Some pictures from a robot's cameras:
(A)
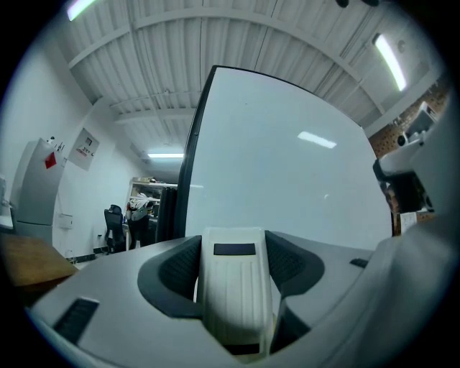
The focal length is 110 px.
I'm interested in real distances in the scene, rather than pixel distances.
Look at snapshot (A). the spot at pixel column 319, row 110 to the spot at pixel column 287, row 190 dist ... 43.0cm
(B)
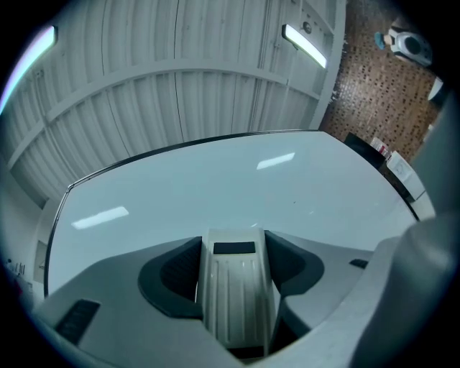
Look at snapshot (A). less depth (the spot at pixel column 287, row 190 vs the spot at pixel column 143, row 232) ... the spot at pixel column 287, row 190
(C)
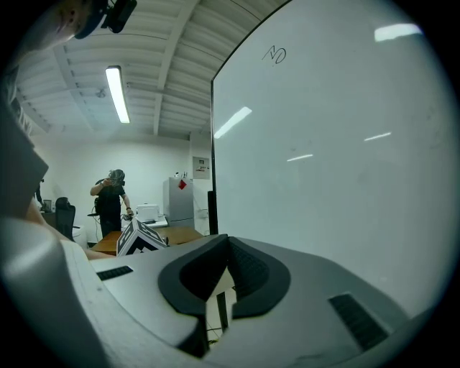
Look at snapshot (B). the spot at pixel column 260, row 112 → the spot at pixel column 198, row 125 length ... 100.6cm
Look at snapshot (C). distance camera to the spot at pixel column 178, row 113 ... 186.9cm
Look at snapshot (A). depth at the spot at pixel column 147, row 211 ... 126.6cm
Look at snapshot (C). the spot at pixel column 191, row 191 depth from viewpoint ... 209.5cm
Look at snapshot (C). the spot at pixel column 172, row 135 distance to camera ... 241.7cm
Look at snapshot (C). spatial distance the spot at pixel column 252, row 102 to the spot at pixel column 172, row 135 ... 283.7cm
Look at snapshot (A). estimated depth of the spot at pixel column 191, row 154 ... 17.5cm
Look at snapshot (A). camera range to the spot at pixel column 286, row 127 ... 23.8cm
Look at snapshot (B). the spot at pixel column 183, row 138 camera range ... 125.9cm
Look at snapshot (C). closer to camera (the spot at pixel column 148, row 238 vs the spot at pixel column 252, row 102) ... the spot at pixel column 148, row 238
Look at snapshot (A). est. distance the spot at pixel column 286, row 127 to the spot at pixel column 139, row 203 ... 165.8cm
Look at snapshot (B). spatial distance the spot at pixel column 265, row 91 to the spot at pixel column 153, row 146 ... 173.5cm
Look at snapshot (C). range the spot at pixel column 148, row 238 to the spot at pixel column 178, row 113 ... 247.9cm
